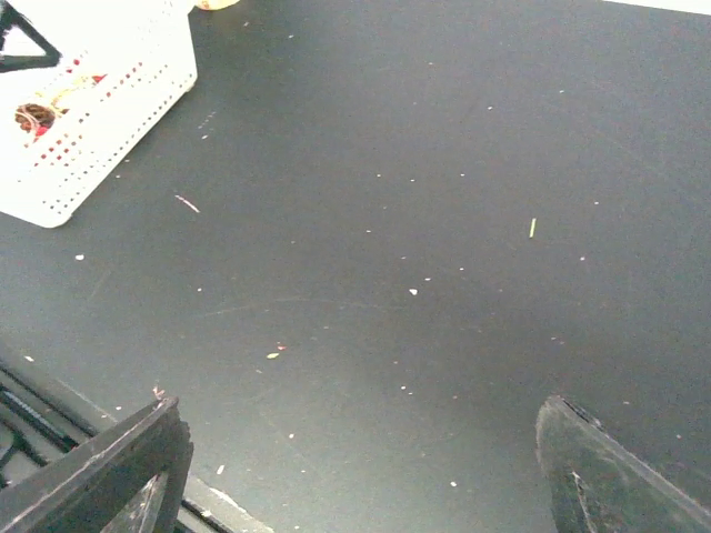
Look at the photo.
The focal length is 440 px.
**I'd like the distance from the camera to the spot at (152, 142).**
21.7 in

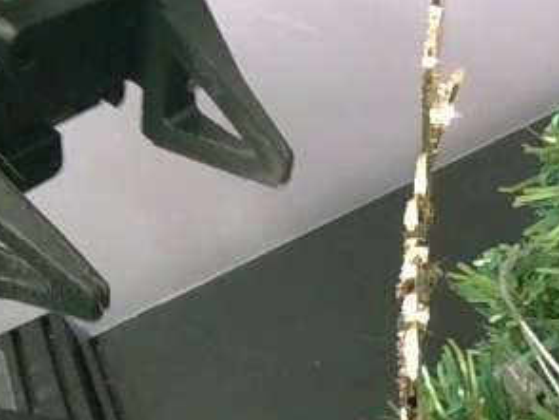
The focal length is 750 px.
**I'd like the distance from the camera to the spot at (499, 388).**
9.3 in

